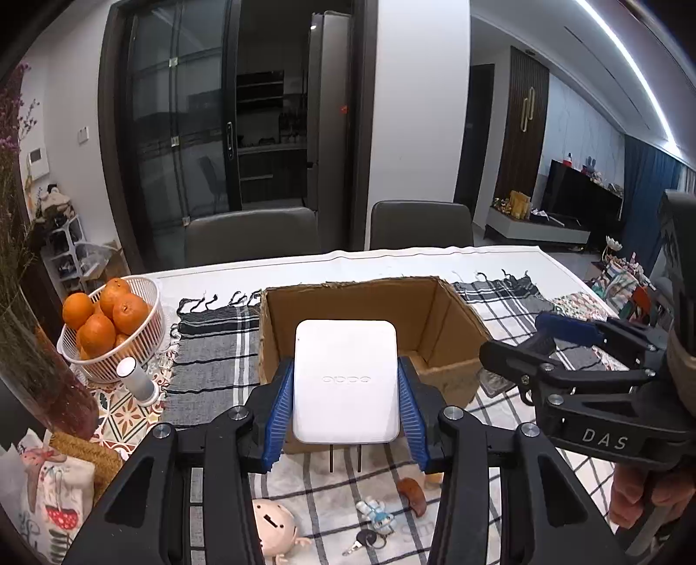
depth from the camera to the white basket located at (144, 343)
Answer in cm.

36.0 cm.

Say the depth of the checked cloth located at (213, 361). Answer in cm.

39.5 cm or so.

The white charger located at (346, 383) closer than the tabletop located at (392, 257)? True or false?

True.

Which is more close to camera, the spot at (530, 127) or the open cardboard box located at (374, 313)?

The open cardboard box located at (374, 313) is in front.

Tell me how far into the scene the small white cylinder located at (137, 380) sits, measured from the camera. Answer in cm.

Somewhere near 28.8 cm.

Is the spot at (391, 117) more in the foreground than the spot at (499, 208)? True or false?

True.

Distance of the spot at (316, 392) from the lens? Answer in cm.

Estimated at 10.2 cm.

